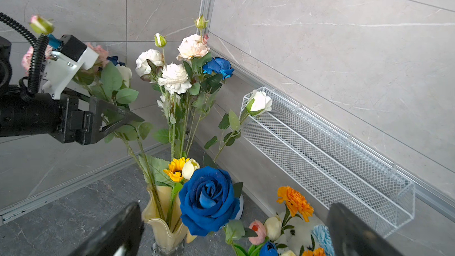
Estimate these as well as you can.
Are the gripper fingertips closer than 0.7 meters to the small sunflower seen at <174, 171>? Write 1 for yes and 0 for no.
1
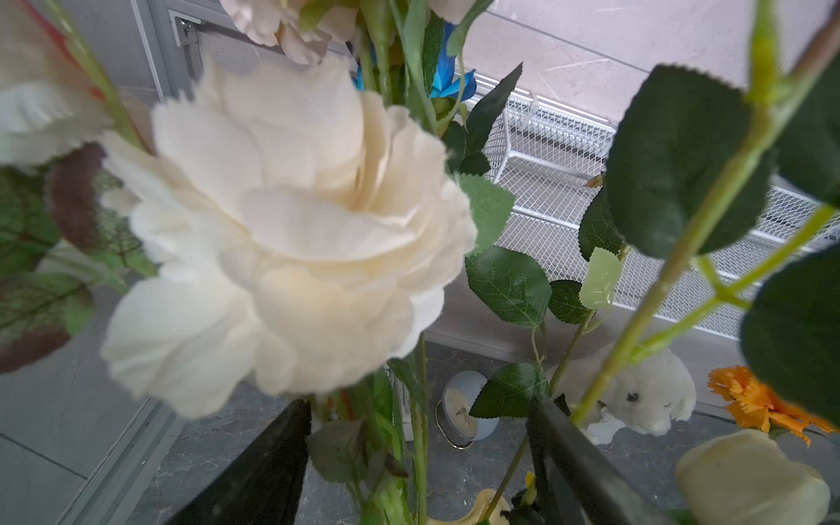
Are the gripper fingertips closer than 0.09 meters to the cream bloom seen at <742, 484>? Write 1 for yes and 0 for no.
0
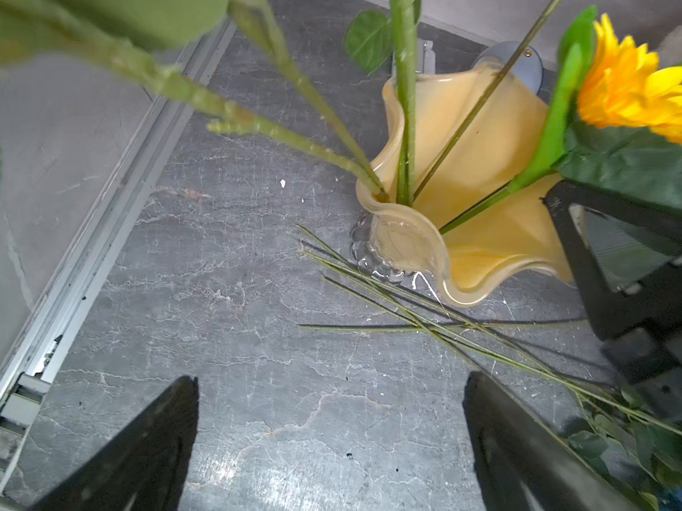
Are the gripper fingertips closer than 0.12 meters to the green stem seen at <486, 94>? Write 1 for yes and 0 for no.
0
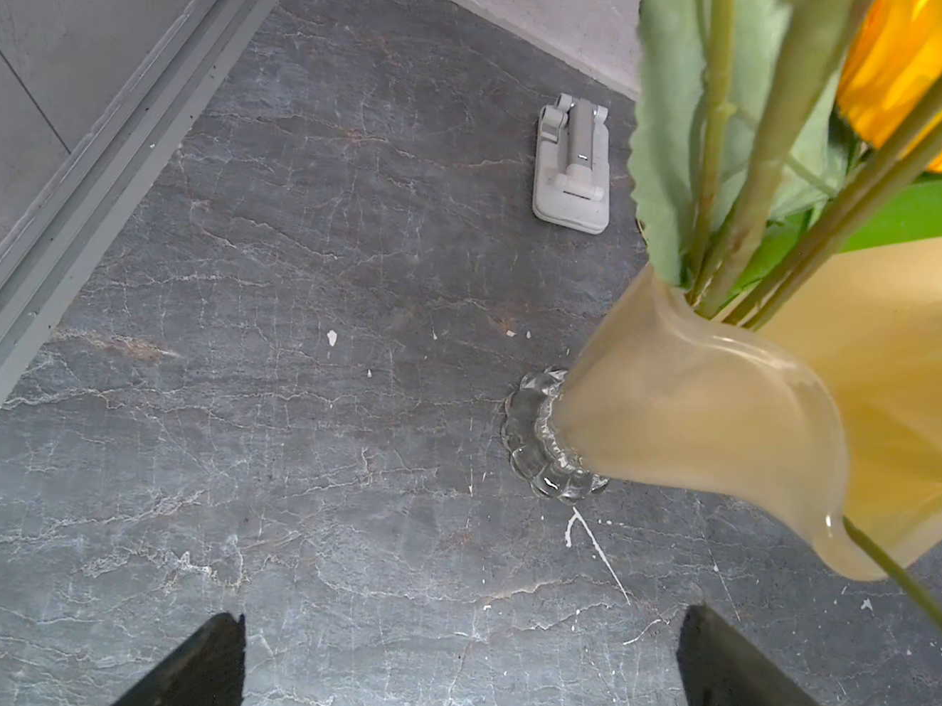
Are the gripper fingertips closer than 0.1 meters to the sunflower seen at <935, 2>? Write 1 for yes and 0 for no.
0
